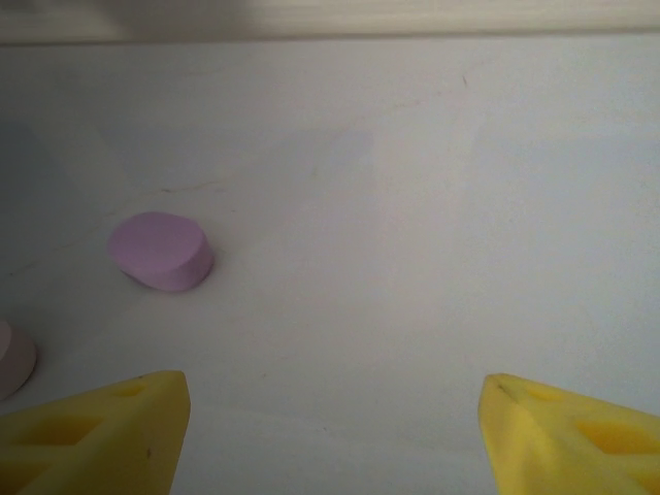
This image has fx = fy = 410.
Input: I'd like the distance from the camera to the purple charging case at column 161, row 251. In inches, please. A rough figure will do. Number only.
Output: 9
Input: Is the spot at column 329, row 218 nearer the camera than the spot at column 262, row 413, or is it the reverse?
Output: spot at column 262, row 413
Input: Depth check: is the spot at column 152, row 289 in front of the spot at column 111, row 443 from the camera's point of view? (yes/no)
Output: no
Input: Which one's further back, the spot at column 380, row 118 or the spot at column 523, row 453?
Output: spot at column 380, row 118
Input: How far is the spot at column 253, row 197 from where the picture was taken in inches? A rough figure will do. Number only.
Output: 11
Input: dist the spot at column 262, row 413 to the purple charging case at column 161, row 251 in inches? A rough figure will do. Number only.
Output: 4
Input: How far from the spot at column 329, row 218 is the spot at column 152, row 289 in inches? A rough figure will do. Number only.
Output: 4
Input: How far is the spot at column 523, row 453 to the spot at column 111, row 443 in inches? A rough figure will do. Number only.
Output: 3
